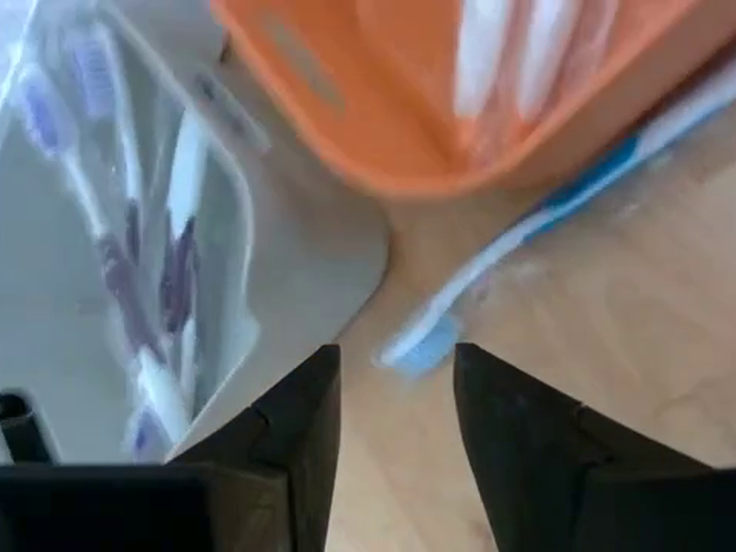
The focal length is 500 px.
depth at the blue toothbrush at [528, 230] ... 162 mm
depth at the spot at pixel [112, 446] ... 247 mm
d_depth(the spot at pixel [413, 281], the spot at pixel [673, 140]) ... 49 mm
the spot at pixel [45, 269] observed depth ... 243 mm
